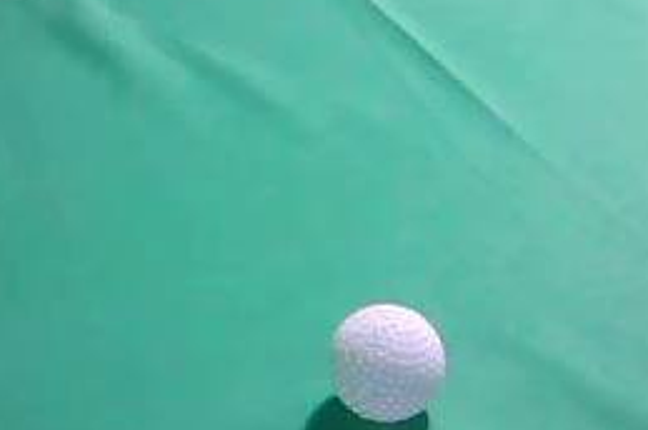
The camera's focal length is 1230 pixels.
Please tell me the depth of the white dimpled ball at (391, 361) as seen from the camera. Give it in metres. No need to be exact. 0.41 m, roughly.
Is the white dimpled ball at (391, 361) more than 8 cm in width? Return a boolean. false
